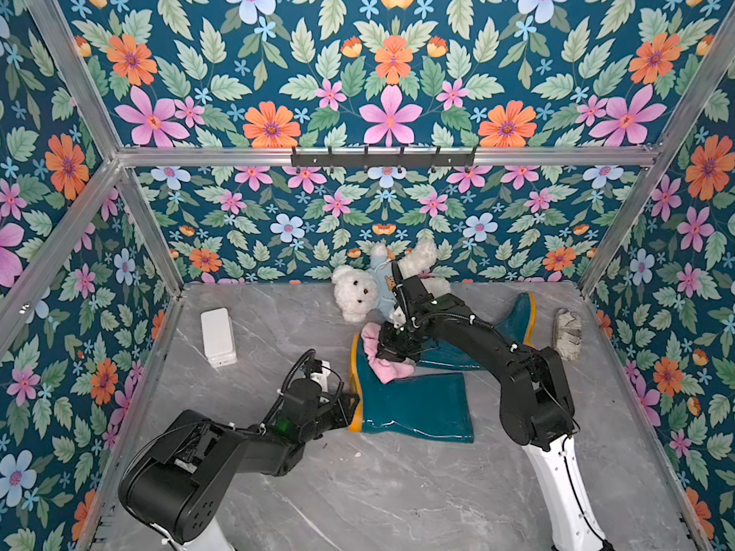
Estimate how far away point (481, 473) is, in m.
0.891
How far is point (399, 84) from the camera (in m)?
0.848
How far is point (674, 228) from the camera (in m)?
0.930
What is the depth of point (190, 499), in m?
0.466
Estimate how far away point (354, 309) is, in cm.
111.2
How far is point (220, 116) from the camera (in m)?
0.885
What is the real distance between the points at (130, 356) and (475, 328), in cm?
83.1
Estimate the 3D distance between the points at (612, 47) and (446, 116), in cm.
31.4
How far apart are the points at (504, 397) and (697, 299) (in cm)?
57.0
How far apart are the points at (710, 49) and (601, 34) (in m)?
0.212
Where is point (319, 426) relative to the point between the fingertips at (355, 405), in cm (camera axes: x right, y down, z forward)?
-6.6, 1.5, -13.1
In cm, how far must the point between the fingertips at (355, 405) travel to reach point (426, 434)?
16.5
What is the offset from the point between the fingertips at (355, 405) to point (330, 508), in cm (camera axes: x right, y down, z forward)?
-4.9, 18.7, -9.2
